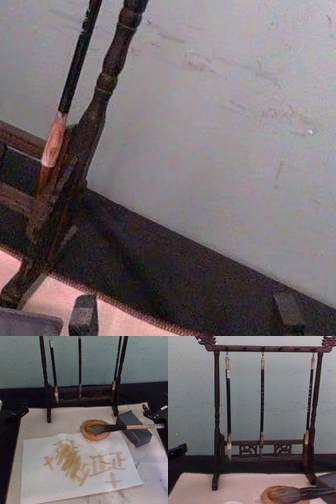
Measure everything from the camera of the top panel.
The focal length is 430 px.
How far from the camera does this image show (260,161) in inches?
16.31

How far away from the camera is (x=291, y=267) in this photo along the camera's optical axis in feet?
1.441

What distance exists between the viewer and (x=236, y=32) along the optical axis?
1.254 ft

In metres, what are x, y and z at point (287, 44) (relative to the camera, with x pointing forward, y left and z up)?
(0.374, -0.103, 0.107)

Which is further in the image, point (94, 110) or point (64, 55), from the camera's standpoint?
point (64, 55)

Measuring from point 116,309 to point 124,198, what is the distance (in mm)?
161

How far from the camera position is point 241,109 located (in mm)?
403

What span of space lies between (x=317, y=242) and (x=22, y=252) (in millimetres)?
275

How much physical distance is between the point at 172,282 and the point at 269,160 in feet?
0.477

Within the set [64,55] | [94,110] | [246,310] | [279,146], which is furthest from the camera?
[64,55]

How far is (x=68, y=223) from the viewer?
33.5 centimetres

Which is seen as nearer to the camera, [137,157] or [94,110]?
[94,110]

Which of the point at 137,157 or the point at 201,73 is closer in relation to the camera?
the point at 201,73

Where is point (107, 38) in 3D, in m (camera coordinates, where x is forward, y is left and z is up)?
(0.414, 0.057, 0.124)

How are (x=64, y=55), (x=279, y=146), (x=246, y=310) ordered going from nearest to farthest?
(x=246, y=310) → (x=279, y=146) → (x=64, y=55)

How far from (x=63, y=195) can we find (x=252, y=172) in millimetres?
204

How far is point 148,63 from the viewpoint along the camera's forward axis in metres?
0.411

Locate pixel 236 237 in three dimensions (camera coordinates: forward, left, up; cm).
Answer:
(44.5, -7.1, -7.2)

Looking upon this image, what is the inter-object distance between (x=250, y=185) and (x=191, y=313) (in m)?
0.140

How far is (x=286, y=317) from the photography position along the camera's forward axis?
146 millimetres

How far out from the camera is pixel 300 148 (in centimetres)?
40.0

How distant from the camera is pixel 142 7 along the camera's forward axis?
24.5 cm

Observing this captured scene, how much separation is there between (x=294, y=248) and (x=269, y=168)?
88mm
